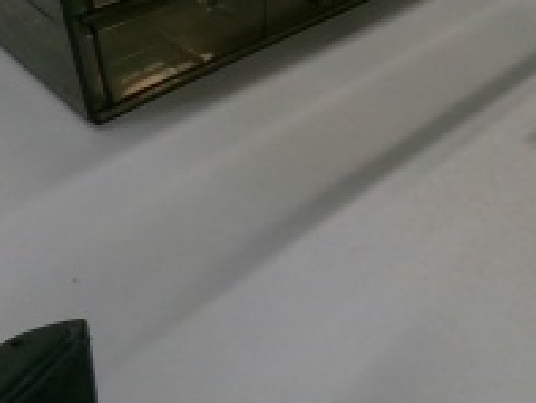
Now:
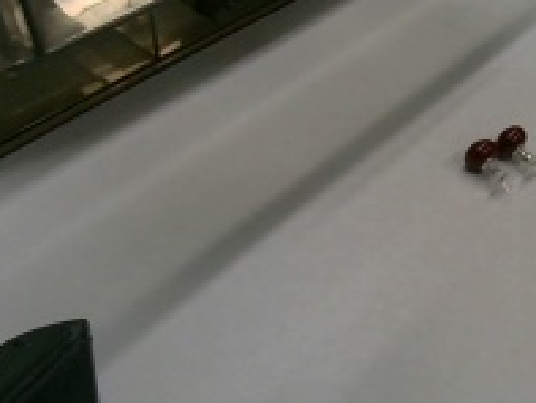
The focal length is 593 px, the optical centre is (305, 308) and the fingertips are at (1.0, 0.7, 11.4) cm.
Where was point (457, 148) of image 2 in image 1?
out of view
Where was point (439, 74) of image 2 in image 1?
[517, 63]
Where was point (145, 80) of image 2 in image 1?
[254, 53]
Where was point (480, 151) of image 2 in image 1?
out of view
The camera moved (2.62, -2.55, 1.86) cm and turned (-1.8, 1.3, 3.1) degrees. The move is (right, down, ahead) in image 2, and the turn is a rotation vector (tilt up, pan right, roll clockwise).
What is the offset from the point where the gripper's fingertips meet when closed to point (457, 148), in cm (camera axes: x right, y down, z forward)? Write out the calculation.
Match in image 1: out of view, so can't triangulate
Estimated depth: about 21.0 cm
Right of the camera = (x - centre x) * depth / focal length = (457 - 305) * 21.0 / 593 = 5.4 cm
Down from the camera = (y - centre y) * depth / focal length = (148 - 308) * 21.0 / 593 = -5.7 cm
Offset = (right, down, depth) - fingertips = (5.4, -5.7, 21.0) - (1.0, 0.7, 11.4) = (4.4, -6.4, 9.6) cm
Would closing now pinch that exact spot? no
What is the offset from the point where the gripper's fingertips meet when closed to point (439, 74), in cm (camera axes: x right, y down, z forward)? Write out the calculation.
Match in image 1: (517, 63)
Lens distortion: small
With the camera's turn undone = (517, 63) rotated by (1.8, -1.3, -3.1) degrees = (491, 32)
Shift in x = 491 - 439 = 52 px
Pixels from centre = 491 - 305 = 186 px
Depth = (focal length * move right - pixels from centre * move ahead) / shift = (593 * 2.62 - 186 * 1.86) / 52 = (1553.66 - 345.96) / 52 = 1207.7 / 52 = 23.2 cm
Right of the camera = (x - centre x) * depth / focal length = (439 - 305) * 23.2 / 593 = 5.2 cm
Down from the camera = (y - centre y) * depth / focal length = (74 - 308) * 23.2 / 593 = -9.2 cm
Offset = (right, down, depth) - fingertips = (5.2, -9.2, 23.2) - (1.0, 0.7, 11.4) = (4.2, -9.9, 11.8) cm
Would closing now pinch that exact spot? no
